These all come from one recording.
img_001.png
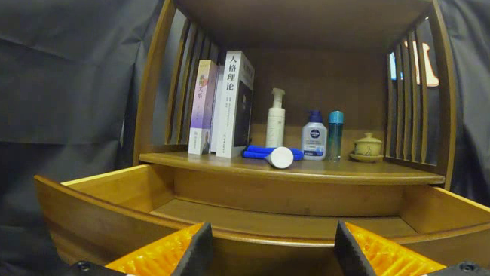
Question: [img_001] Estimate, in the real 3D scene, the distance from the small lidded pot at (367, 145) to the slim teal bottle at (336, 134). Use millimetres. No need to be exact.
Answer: 90 millimetres.

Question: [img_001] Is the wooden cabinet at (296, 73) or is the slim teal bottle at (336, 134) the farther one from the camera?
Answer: The wooden cabinet.

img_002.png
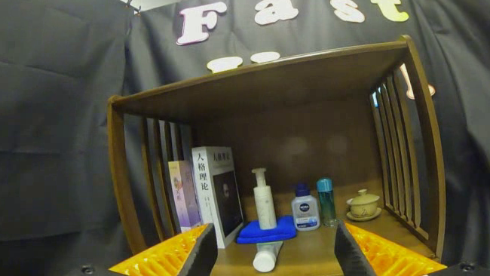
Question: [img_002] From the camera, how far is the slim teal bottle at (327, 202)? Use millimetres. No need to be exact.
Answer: 553 millimetres.

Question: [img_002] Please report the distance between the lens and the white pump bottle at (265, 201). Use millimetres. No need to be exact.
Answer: 585 millimetres.

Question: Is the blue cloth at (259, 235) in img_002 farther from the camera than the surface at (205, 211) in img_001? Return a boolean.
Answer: True

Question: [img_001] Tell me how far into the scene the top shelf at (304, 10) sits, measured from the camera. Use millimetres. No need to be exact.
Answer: 462 millimetres.

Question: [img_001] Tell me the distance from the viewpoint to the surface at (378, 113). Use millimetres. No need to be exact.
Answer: 652 millimetres.

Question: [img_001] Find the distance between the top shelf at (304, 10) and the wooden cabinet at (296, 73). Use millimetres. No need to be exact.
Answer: 270 millimetres.

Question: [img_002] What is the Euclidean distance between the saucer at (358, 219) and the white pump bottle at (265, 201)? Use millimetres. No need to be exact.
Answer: 237 millimetres.

